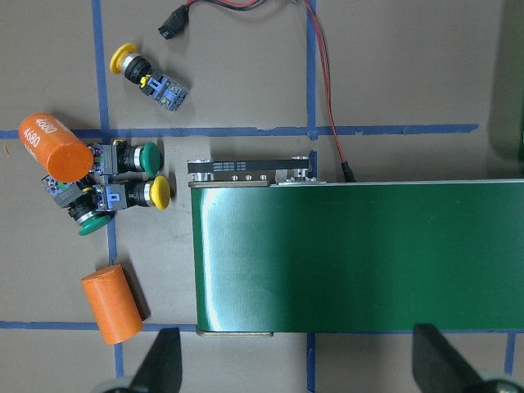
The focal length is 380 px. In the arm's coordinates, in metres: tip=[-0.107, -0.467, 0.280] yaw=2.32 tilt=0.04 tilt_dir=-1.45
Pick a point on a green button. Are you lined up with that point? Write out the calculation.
Green button: at (148, 158)
Spot straight below the gripper: (285, 237)
Error right in the picture: about -0.148 m
Error up in the picture: about 0.080 m
Picture right, in the arm's axes = (cos(yaw), sin(yaw)) = (cos(2.32), sin(2.32)) = (-0.681, 0.732)
Picture up, in the arm's axes = (-sin(yaw), cos(yaw)) = (-0.732, -0.681)
Move = error right * picture right + error up * picture up = -0.148 * (-0.681, 0.732) + 0.080 * (-0.732, -0.681) = (0.042, -0.163) m
Goal = tip + move = (-0.107, -0.467) + (0.042, -0.163) = (-0.065, -0.630) m
Length of the move = sqrt(0.042^2 + (-0.163)^2) = 0.168 m
Lined up (within 0.02 m)? 0.168 >= 0.02, so no
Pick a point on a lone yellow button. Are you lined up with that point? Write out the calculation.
Lone yellow button: at (132, 60)
Spot straight below the gripper: (285, 237)
Error right in the picture: about -0.158 m
Error up in the picture: about 0.184 m
Picture right, in the arm's axes = (cos(yaw), sin(yaw)) = (cos(2.32), sin(2.32)) = (-0.681, 0.732)
Picture up, in the arm's axes = (-sin(yaw), cos(yaw)) = (-0.732, -0.681)
Move = error right * picture right + error up * picture up = -0.158 * (-0.681, 0.732) + 0.184 * (-0.732, -0.681) = (-0.027, -0.241) m
Goal = tip + move = (-0.107, -0.467) + (-0.027, -0.241) = (-0.134, -0.708) m
Length of the move = sqrt((-0.027)^2 + (-0.241)^2) = 0.243 m
Lined up (within 0.02 m)? 0.243 >= 0.02, so no
